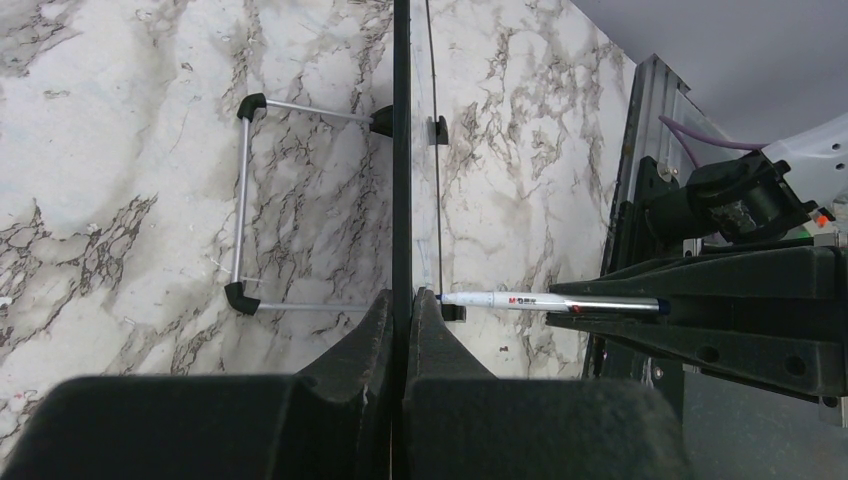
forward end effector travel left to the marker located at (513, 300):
2.0 in
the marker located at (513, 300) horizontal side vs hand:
right
